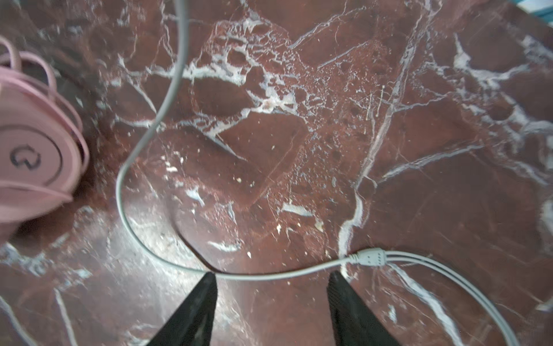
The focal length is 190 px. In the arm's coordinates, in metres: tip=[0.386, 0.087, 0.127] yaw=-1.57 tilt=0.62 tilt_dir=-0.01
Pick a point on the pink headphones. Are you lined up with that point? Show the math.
Pink headphones: pixel (43, 161)
Where the gripper would land if it went straight down: (268, 237)
Offset right in the picture ≈ -0.210 m
Offset up in the picture ≈ 0.072 m
Picture right, in the arm's axes = (cos(yaw), sin(yaw)) = (cos(-1.57), sin(-1.57)) = (0.001, -1.000)
Picture up, in the arm's axes = (-sin(yaw), cos(yaw)) = (1.000, 0.001)
Move = offset right · picture right + offset up · picture up = -0.210 · (0.001, -1.000) + 0.072 · (1.000, 0.001) = (0.072, 0.210) m
Goal = tip + move = (0.386, 0.087) + (0.072, 0.210) = (0.458, 0.297) m
Distance to move = √(0.072² + 0.210²) = 0.222 m
Lined up (within 0.02 m)? 0.222 ≥ 0.02, so no
